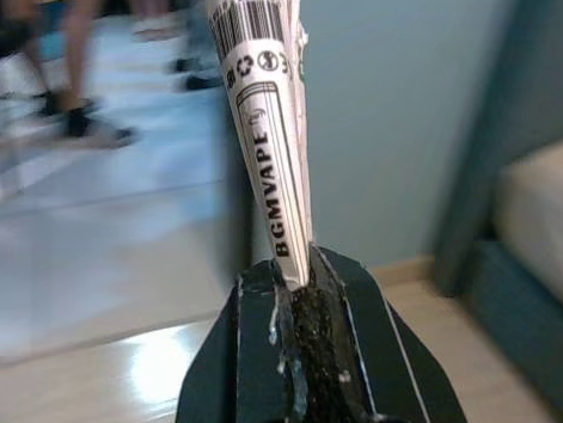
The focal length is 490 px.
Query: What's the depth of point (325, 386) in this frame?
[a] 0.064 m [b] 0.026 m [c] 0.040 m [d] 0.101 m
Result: a
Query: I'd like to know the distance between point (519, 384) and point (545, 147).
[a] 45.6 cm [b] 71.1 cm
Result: a
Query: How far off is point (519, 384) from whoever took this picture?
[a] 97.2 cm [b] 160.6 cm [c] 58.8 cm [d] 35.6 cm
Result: a
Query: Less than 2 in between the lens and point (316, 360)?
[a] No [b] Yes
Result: a
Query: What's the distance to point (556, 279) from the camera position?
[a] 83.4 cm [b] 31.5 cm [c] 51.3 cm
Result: a
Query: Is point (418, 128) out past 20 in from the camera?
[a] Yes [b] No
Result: a
